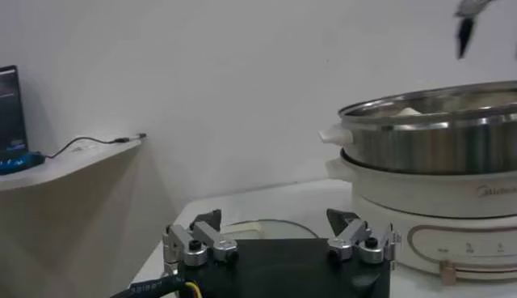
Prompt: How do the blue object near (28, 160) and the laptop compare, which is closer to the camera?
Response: the blue object

